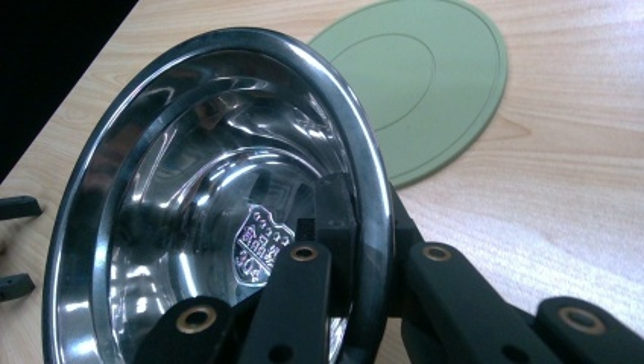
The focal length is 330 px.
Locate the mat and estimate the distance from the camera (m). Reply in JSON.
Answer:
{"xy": [424, 83], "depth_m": 0.200}

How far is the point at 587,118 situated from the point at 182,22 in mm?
432

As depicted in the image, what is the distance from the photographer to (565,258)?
0.441ft

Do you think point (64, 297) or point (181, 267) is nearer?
point (64, 297)

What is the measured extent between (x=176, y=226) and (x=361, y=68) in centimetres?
15.7

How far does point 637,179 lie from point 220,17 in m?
0.39

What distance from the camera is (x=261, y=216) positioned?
148 mm

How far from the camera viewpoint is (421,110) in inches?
7.63

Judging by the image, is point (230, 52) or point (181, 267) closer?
point (230, 52)

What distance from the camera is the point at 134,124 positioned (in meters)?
0.14

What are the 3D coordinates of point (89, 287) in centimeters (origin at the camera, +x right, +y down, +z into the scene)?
(-9.6, 4.4, 13.5)

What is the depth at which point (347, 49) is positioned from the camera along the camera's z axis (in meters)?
0.25

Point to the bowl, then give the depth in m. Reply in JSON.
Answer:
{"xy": [220, 197], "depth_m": 0.162}

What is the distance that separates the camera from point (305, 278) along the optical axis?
62mm

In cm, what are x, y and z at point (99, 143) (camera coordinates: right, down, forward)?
(-9.6, -1.7, 14.1)

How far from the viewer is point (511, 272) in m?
0.14

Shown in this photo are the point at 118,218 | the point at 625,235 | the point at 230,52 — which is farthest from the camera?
the point at 118,218

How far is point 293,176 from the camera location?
0.14m

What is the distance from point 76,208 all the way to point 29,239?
0.961ft
